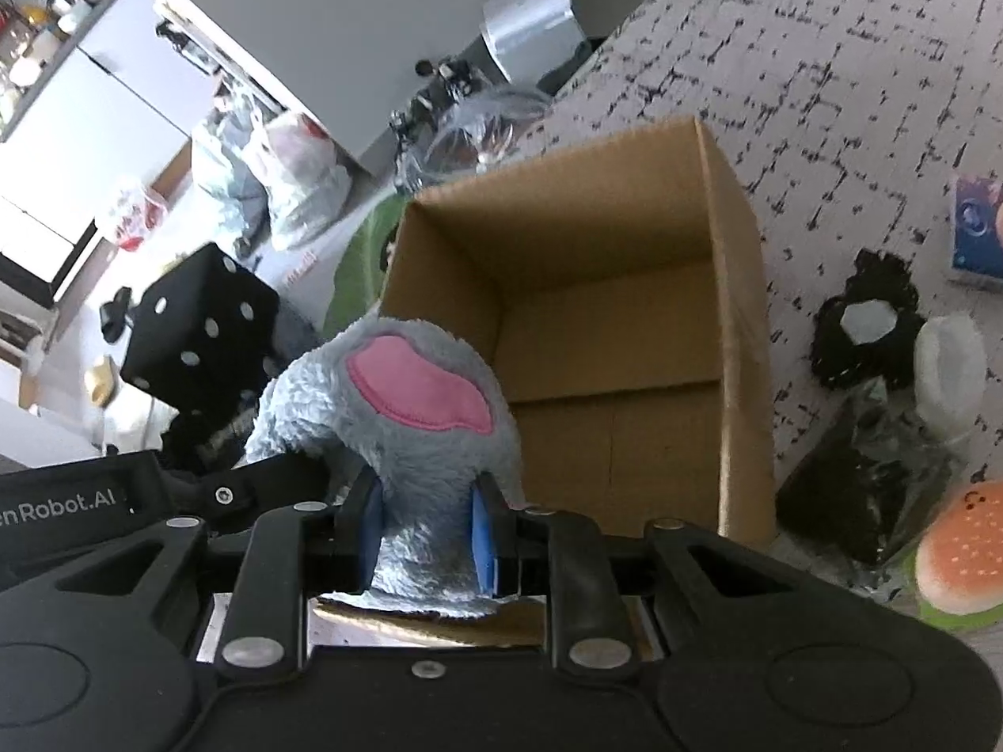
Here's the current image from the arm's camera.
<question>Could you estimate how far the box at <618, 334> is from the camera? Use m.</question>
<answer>0.288 m</answer>
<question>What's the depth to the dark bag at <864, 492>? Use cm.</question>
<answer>17.2 cm</answer>
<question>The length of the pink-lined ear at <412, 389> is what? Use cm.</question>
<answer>4.0 cm</answer>
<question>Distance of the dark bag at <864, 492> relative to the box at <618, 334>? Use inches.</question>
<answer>5.8 in</answer>
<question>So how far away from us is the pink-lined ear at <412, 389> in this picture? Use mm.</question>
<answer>145 mm</answer>
